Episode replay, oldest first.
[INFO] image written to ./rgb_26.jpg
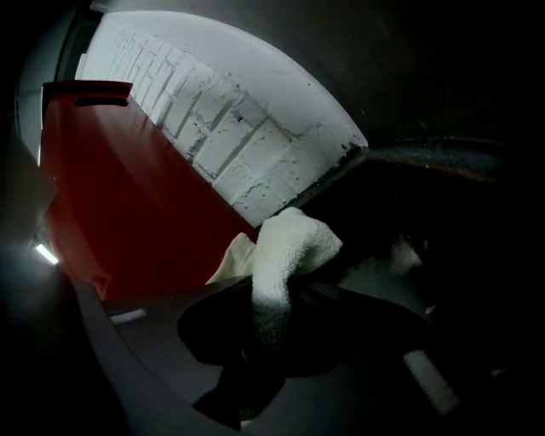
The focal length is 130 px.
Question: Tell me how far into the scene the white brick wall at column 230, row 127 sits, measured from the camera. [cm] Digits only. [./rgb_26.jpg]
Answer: 18.9

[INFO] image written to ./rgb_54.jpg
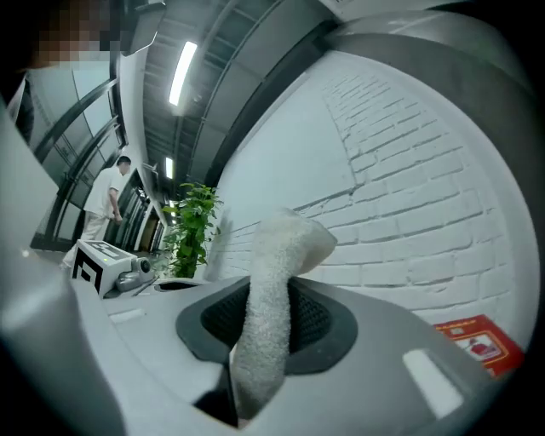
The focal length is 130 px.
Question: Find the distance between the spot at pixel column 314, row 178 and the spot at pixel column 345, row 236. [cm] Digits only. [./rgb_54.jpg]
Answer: 29.8

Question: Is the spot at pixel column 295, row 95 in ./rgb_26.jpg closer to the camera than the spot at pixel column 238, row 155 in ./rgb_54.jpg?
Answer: Yes

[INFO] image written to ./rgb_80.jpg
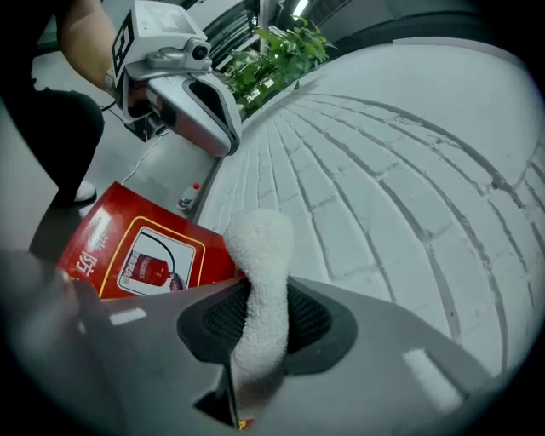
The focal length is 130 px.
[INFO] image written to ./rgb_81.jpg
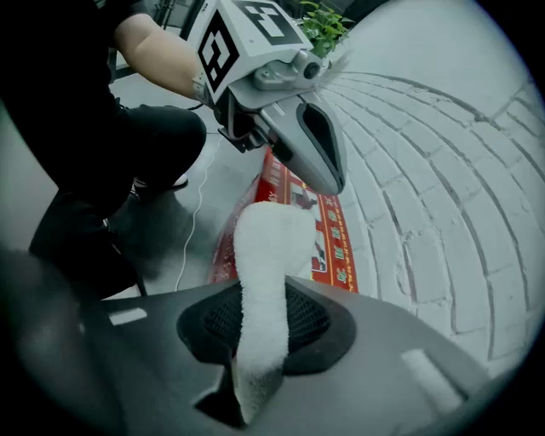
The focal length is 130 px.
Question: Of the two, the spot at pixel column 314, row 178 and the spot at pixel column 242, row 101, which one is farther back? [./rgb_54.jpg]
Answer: spot at pixel column 242, row 101

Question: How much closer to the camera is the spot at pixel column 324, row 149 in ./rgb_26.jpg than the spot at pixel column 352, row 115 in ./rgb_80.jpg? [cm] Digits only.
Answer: 12.0

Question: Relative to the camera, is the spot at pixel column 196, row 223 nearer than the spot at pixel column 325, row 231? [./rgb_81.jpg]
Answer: No

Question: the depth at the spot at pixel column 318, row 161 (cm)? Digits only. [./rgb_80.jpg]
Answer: 27.8

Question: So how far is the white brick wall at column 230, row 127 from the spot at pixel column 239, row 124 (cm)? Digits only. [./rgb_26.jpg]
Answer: 1.8

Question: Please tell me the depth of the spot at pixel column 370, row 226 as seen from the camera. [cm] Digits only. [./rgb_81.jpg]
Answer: 24.1

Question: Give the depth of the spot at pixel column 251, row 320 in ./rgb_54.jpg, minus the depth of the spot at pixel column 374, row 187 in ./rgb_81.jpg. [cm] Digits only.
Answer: -17.7

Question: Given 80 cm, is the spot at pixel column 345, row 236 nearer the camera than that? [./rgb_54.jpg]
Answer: Yes

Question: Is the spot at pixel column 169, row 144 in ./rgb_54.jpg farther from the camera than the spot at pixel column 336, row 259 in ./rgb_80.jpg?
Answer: Yes

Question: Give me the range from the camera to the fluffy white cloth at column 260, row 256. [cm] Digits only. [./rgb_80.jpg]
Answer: 9.3

